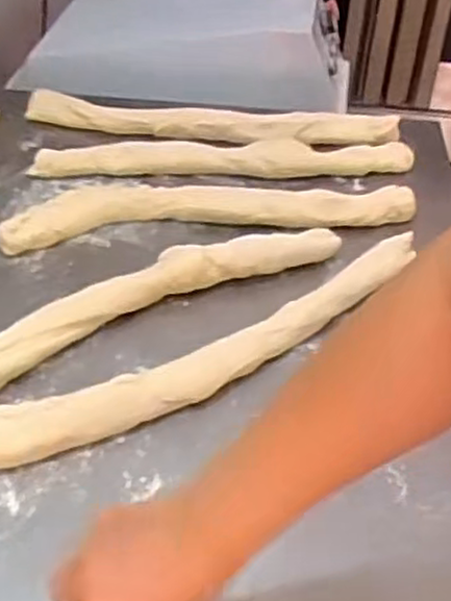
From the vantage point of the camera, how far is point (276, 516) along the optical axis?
447 millimetres

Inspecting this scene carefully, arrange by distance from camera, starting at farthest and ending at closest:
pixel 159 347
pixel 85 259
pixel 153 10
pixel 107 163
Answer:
pixel 153 10
pixel 107 163
pixel 85 259
pixel 159 347

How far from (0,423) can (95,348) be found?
13.5 cm

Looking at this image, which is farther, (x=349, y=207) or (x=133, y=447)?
(x=349, y=207)

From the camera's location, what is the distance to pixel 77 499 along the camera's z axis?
2.070 ft

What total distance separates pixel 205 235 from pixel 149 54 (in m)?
0.48

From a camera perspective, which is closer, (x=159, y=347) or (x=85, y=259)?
(x=159, y=347)

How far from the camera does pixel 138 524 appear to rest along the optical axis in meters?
0.48

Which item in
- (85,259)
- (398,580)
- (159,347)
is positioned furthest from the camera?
(85,259)

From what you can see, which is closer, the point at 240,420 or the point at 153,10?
the point at 240,420

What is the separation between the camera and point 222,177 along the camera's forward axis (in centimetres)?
96.9

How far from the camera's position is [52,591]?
495 millimetres

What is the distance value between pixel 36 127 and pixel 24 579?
0.66 m

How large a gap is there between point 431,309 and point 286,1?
39.62 inches

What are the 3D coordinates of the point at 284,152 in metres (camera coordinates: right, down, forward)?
(0.077, -0.191, 0.977)

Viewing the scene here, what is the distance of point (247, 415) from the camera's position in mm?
702

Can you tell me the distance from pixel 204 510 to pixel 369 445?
4.27 inches

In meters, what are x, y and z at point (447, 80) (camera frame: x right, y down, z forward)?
(0.656, -0.650, 2.212)

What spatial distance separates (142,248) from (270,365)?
0.791ft

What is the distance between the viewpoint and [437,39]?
2120 mm

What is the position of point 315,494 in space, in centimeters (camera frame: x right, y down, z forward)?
(5.2, 11.1, 44.3)

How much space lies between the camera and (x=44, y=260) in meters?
0.85

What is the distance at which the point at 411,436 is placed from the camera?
17.00 inches
